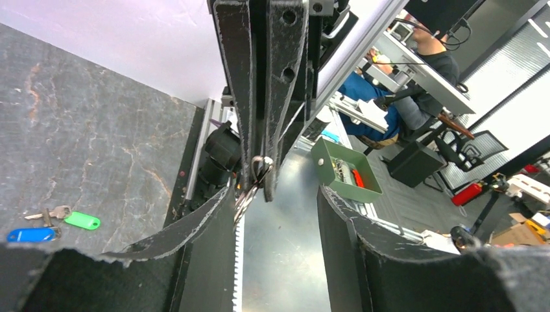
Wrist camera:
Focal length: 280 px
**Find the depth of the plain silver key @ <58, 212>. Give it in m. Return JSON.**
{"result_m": 0.418}

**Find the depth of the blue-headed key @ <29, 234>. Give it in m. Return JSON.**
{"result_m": 0.378}

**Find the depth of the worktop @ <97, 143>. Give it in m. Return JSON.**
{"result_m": 0.535}

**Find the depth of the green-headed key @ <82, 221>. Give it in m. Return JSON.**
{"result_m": 0.426}

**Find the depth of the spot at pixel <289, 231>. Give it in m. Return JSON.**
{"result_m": 0.643}

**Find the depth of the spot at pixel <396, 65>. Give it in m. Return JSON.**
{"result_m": 0.921}

